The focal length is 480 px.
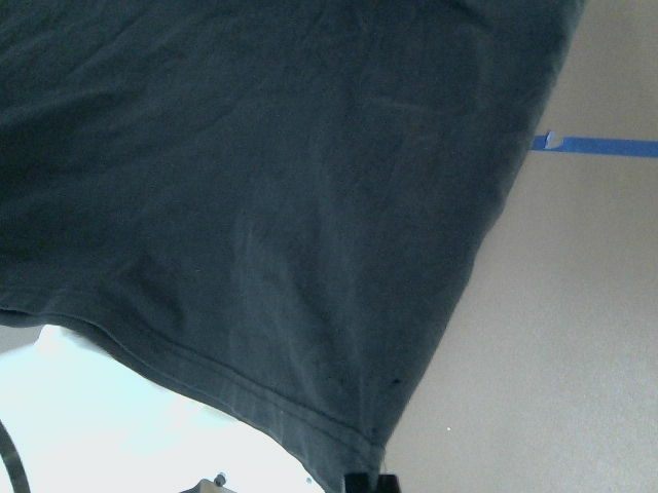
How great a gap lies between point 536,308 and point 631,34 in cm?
18.0

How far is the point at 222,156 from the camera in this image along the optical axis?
390mm

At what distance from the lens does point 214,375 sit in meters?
0.341

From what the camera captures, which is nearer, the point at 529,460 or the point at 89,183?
the point at 529,460

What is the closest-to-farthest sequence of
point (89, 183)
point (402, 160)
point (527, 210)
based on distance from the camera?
point (527, 210), point (402, 160), point (89, 183)

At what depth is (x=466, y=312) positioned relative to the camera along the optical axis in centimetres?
33.8

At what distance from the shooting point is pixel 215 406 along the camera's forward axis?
332mm

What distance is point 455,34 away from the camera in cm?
34.0

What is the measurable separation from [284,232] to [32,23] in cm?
34.8

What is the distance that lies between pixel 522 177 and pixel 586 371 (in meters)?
0.136

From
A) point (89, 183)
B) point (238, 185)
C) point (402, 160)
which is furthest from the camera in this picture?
point (89, 183)

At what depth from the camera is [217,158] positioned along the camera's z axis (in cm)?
39.1

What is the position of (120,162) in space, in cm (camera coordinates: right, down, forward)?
(-18.4, -7.2, 41.8)

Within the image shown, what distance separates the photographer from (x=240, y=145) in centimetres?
38.7

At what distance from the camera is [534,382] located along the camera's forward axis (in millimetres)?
329

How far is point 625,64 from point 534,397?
224mm

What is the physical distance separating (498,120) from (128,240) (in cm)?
30.6

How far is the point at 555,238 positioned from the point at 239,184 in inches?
9.26

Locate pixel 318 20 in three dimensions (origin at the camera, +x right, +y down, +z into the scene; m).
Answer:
(-0.010, -0.183, 0.386)

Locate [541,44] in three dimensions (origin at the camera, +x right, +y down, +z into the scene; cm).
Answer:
(14.4, -13.7, 32.5)

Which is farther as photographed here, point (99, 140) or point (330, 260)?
point (99, 140)

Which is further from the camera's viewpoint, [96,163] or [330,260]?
[96,163]

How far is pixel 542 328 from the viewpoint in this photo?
1.057 ft
